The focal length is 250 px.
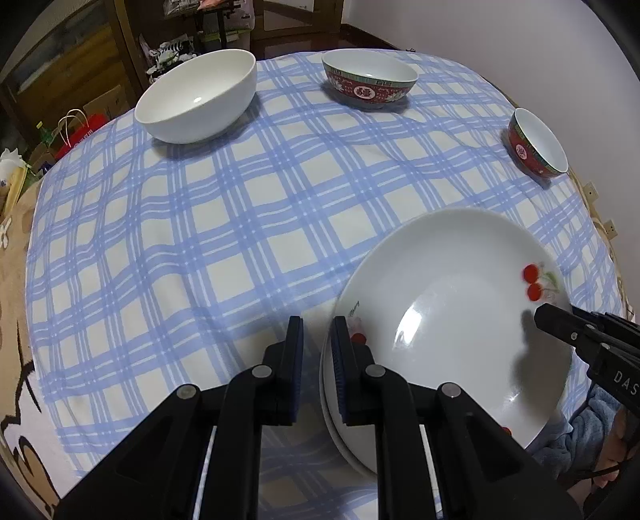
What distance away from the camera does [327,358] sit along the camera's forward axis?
0.122 meters

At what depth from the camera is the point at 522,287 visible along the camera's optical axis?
0.137 meters

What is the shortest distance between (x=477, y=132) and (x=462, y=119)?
0.029 m

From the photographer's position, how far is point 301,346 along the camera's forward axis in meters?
0.100

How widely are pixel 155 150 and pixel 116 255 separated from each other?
131 millimetres

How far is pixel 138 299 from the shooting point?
0.155 m

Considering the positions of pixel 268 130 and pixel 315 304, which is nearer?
pixel 315 304

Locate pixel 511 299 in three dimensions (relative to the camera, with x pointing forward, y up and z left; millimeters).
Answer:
(139, -28, -144)

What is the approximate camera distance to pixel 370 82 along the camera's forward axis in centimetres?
19.6

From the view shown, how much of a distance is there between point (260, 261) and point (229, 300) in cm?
3.6

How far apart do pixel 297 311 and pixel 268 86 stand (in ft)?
0.894

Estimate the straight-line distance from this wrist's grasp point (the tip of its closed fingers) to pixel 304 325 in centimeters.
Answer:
3.1

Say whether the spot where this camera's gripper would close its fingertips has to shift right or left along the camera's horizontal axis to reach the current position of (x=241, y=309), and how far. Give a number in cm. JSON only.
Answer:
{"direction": "left", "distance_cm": 5.1}

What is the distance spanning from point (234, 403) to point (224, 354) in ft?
0.322

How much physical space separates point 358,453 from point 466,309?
0.378 ft

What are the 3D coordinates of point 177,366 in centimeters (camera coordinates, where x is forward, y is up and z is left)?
(14.1, -7.4, 9.7)

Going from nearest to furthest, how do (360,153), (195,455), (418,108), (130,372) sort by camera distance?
(195,455) < (130,372) < (360,153) < (418,108)

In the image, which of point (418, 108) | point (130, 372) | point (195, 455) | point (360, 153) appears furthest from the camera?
point (418, 108)

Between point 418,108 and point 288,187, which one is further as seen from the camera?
point 418,108

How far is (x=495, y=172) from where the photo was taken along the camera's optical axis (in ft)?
0.697

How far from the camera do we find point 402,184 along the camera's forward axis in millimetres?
196

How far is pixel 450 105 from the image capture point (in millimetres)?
262

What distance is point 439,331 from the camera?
0.143m

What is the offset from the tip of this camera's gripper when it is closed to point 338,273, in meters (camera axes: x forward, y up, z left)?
(0.044, 0.026, -0.016)

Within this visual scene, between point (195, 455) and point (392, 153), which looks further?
point (392, 153)

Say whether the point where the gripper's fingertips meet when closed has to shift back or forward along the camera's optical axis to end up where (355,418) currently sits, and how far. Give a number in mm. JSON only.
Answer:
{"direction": "back", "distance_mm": 66}

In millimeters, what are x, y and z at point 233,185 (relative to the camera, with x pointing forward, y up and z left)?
(195, 64, 71)
